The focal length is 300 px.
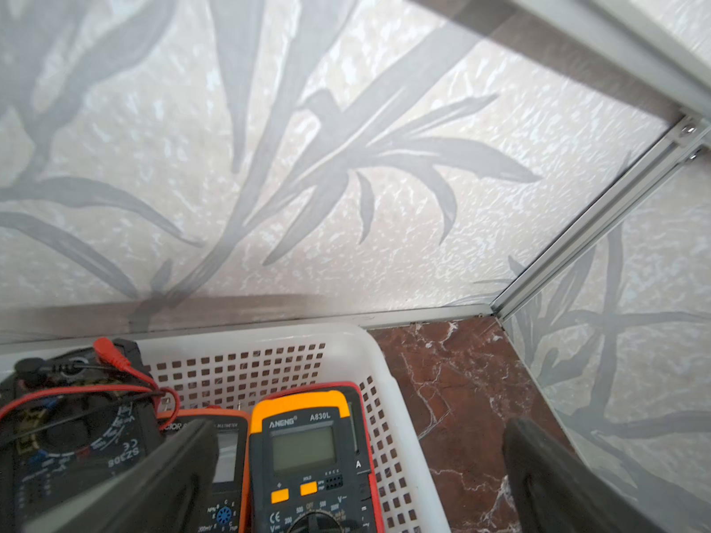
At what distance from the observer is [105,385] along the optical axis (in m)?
0.177

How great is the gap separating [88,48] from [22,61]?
35 mm

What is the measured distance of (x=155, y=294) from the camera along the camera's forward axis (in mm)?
328

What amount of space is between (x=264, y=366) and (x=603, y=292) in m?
0.516

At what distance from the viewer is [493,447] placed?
0.397 metres

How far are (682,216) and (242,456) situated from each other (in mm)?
577

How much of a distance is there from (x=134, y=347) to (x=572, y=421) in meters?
0.635

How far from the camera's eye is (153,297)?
330 millimetres

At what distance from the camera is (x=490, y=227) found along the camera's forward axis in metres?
0.433

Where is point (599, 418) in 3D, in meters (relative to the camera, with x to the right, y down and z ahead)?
(0.391, 0.228, 0.475)

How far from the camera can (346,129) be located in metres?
0.260

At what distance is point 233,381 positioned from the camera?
284mm

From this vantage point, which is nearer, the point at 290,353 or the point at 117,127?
the point at 117,127

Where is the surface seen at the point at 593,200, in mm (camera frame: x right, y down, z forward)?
(369, -96, 458)

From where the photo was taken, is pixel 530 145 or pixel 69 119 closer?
pixel 69 119

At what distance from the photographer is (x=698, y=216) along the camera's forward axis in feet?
1.238

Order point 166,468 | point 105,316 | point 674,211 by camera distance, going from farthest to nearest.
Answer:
1. point 674,211
2. point 105,316
3. point 166,468

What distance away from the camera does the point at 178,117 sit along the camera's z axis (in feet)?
0.707

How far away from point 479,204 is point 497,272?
0.634 ft

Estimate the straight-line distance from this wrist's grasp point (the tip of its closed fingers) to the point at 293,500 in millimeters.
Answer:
123

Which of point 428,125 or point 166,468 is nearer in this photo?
point 166,468

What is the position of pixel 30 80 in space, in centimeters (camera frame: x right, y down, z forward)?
(-19.3, -10.3, 17.9)

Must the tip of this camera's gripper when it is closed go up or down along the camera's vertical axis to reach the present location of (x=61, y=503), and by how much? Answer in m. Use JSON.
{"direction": "down", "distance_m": 0.057}

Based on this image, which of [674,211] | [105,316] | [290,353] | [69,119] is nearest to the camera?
[69,119]

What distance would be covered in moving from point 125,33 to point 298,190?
152 mm

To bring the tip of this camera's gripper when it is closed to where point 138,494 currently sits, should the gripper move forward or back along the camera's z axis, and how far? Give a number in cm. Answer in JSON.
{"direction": "back", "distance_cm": 2.9}

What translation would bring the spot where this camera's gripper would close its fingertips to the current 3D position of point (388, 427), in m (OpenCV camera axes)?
(0.029, 0.089, 0.180)
